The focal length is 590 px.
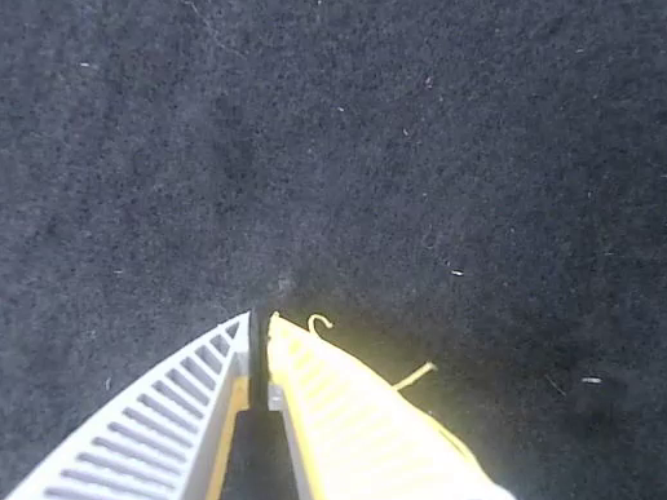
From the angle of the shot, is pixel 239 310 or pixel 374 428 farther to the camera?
pixel 239 310

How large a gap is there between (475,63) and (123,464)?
0.112 meters

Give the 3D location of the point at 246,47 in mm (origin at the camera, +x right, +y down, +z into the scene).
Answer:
(-20, -46, 133)

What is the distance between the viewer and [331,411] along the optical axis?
0.093 m

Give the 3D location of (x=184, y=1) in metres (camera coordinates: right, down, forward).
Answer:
(-0.034, -0.057, 0.132)

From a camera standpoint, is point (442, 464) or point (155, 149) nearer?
point (442, 464)

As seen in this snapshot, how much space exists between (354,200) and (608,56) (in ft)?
0.230

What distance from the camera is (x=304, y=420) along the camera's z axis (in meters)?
0.091

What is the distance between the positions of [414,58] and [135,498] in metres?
0.108

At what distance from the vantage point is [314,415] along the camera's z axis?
9.2 centimetres

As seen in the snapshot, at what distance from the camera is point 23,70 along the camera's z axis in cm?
12.9

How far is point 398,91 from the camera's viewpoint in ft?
0.446

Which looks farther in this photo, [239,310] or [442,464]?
[239,310]

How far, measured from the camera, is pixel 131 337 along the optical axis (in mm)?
129

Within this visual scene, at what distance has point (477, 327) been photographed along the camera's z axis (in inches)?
5.37

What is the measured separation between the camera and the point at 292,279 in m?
0.133

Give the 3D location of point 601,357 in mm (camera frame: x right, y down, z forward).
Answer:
(62, 25, 140)

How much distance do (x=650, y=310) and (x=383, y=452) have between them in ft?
0.298

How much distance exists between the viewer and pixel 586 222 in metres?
0.140

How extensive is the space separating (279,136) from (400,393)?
6.4 centimetres

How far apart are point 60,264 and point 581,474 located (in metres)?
0.127
